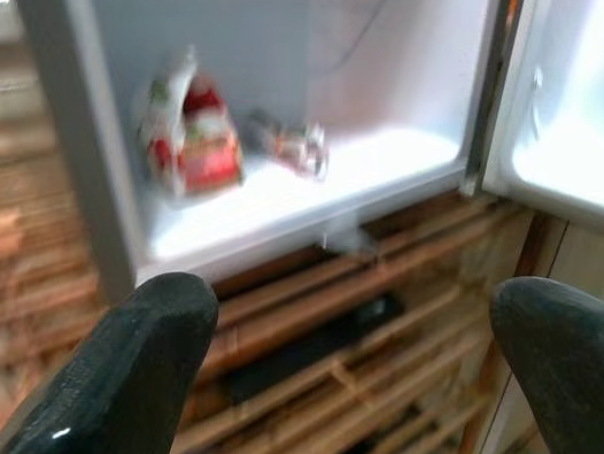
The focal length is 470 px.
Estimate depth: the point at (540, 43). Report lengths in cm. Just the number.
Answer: 36.7
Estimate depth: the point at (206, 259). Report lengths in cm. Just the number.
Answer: 35.3
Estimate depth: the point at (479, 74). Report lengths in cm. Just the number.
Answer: 47.0
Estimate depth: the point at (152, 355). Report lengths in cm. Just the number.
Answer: 7.1
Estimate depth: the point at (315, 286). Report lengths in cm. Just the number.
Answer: 38.5
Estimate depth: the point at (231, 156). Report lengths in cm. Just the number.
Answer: 41.5
